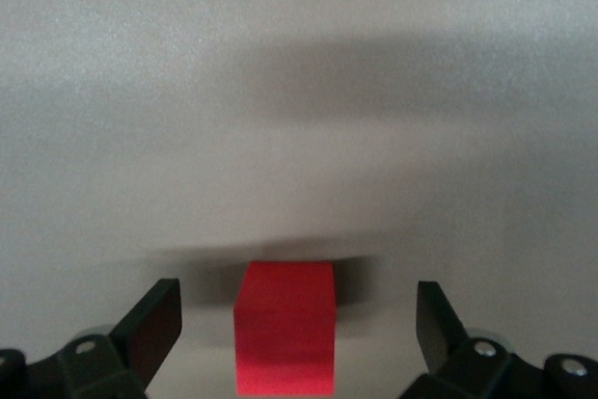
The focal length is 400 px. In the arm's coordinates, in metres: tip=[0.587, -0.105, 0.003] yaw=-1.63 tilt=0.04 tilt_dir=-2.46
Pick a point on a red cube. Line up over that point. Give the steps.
Red cube: at (286, 302)
Spot straight below the gripper: (299, 306)
Gap right in the image: about -0.004 m
Gap up in the image: about 0.013 m
Image right, in the arm's axes = (cos(yaw), sin(yaw)) = (cos(-1.63), sin(-1.63)) = (-0.059, -0.998)
Image up, in the arm's axes = (-sin(yaw), cos(yaw)) = (0.998, -0.059)
Move = gap right * image right + gap up * image up = -0.004 * (-0.059, -0.998) + 0.013 * (0.998, -0.059) = (0.013, 0.003) m
New position = tip + move = (0.587, -0.105) + (0.013, 0.003) = (0.600, -0.102) m
Distance to move = sqrt(0.013^2 + 0.003^2) = 0.013 m
Lined up already (within 0.02 m)? 0.013 < 0.02, so yes
